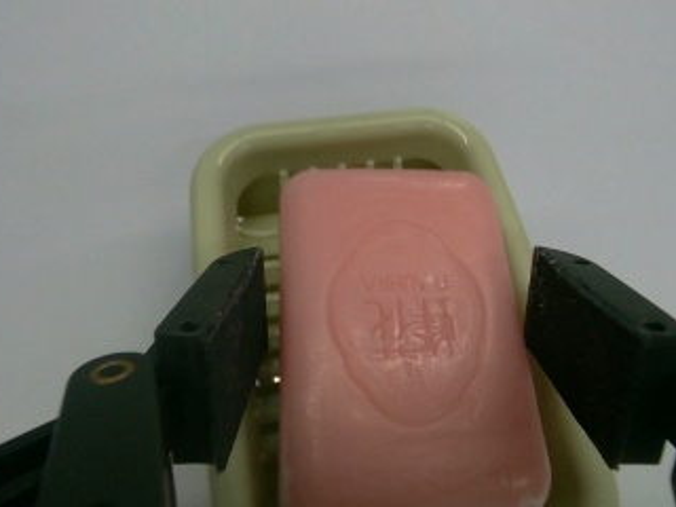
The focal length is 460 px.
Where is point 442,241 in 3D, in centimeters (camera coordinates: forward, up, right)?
(8.2, 0.2, 1.9)

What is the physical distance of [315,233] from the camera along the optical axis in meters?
0.08

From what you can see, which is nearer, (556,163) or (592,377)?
(592,377)

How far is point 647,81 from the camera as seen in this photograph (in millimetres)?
189

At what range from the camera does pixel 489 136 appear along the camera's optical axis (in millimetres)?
172

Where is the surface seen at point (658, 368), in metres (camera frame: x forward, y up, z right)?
(0.062, -0.016, 0.044)

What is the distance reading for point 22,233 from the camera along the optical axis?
0.475 feet

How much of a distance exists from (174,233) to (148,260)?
0.01 m

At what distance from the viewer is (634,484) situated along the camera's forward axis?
118 millimetres

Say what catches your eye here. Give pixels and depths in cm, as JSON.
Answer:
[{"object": "pale yellow-green plastic soap dish", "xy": [345, 134], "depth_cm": 13.1}]

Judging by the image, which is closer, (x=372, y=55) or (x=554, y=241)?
(x=554, y=241)

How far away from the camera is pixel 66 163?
0.512 feet

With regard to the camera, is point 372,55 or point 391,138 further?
point 372,55

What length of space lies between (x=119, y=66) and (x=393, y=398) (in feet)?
0.55

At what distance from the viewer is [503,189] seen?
12.5 cm

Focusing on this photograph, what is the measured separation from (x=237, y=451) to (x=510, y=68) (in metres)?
0.18

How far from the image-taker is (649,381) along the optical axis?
0.204 feet
